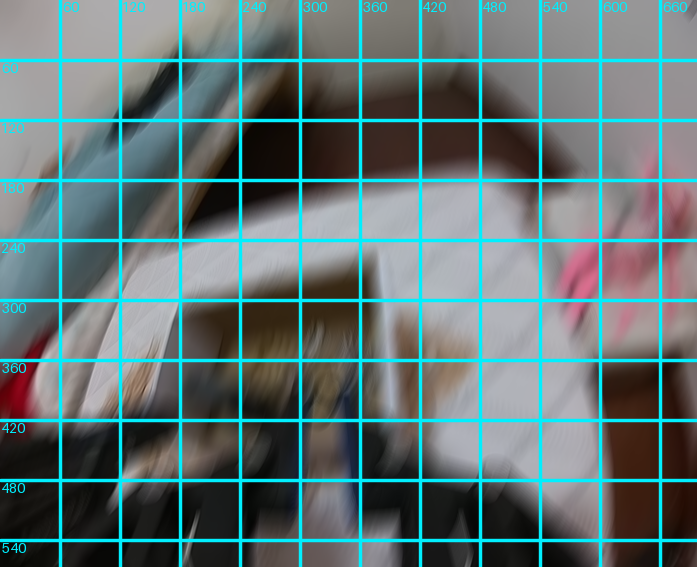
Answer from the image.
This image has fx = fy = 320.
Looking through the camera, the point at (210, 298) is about 24 cm away.
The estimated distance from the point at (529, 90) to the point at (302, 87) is 145 cm.
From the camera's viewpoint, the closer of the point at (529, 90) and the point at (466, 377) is the point at (466, 377).
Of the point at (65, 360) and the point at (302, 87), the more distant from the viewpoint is the point at (302, 87).
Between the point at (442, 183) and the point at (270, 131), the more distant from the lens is the point at (270, 131).
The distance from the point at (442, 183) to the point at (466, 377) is 24 cm.
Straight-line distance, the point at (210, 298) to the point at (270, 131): 188 cm.
